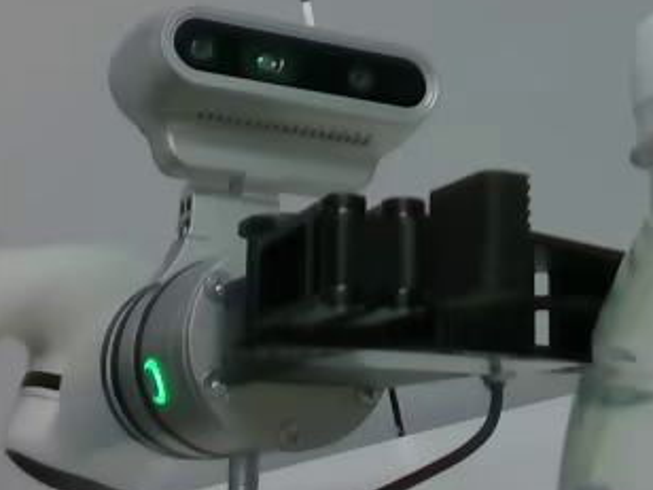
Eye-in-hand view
From where this photo was taken, how far away is pixel (253, 410) in cm?
It's about 31.0 cm away.

Tell me how far into the scene pixel (463, 138) sits, measured from the camera. Use cm.
Approximately 75.8 cm.

Which object lies further away from the lens, pixel (200, 245) or pixel (401, 293)?
Pixel (200, 245) is further away.

